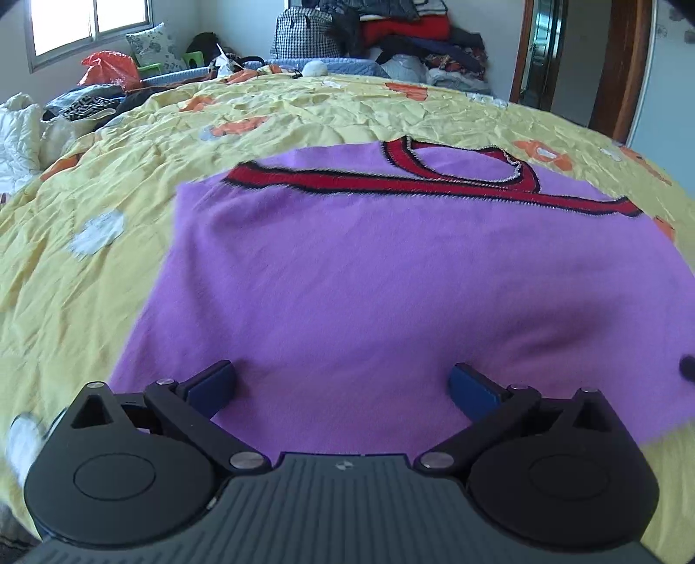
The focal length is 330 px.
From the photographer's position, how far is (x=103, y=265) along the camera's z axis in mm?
199

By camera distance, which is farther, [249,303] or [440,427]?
[249,303]

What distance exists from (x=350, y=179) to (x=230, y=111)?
32.1 centimetres

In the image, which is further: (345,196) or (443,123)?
(443,123)

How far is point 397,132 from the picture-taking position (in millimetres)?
363

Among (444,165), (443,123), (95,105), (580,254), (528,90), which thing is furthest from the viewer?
(528,90)

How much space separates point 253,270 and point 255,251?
0.015 metres

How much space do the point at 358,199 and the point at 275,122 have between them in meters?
0.228

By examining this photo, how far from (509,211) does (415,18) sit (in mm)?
1787

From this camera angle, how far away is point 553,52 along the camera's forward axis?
235.5 cm

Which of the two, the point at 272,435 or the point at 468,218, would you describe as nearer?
the point at 272,435

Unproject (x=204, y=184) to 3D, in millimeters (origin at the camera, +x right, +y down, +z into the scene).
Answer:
(-123, -93, 257)

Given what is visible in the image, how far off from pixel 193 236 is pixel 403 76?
188.1cm

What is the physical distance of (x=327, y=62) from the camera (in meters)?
0.822

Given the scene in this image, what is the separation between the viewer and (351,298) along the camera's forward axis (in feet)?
0.582

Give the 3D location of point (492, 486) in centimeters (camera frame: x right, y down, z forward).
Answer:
(2.9, 3.8, 4.9)

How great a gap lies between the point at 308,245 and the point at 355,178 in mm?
85

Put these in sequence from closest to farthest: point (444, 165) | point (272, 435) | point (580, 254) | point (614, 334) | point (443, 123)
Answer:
point (272, 435)
point (614, 334)
point (580, 254)
point (444, 165)
point (443, 123)

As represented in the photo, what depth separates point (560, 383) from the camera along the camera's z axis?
0.455 ft

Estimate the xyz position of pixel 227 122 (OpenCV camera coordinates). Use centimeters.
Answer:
(-16.5, -23.8, 39.5)

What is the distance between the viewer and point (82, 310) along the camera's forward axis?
169mm

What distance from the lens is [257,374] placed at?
0.476 feet

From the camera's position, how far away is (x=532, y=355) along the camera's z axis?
0.151m
